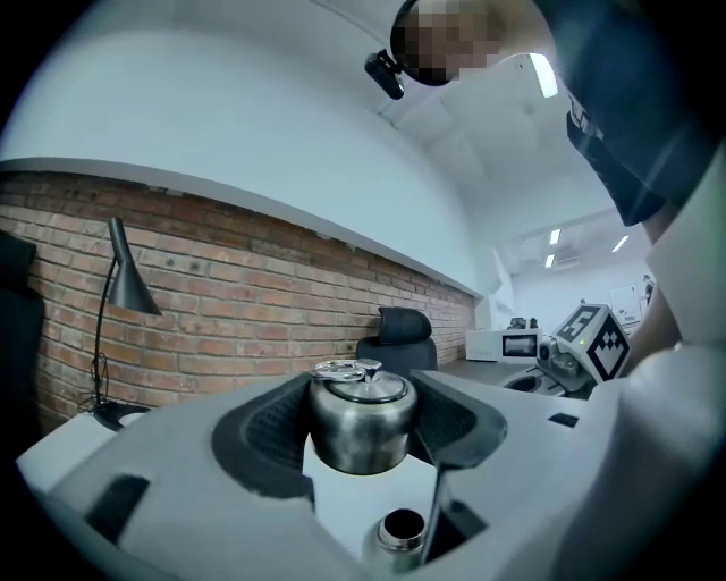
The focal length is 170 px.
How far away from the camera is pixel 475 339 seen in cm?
135.3

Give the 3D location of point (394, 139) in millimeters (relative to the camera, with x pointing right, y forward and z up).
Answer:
(253, 1157, 1283)

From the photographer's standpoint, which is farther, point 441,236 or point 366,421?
point 441,236

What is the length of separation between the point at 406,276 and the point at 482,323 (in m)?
1.585

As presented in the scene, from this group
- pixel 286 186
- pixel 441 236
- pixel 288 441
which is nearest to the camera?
pixel 288 441

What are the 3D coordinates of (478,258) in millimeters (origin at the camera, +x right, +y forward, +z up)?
(1537, 2043, 435)

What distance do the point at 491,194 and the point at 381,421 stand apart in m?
3.113

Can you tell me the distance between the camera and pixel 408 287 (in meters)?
1.106

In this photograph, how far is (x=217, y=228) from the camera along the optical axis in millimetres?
463

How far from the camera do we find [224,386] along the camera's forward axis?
403 mm

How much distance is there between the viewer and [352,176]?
2.410 feet

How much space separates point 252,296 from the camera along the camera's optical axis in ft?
1.704

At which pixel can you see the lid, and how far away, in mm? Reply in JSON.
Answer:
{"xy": [379, 388], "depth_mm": 77}

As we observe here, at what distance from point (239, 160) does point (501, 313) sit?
4835mm

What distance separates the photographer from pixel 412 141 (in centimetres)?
143.4

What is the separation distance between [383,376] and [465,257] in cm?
191.1

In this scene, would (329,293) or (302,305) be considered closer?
(302,305)

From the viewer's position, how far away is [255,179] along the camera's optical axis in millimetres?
442
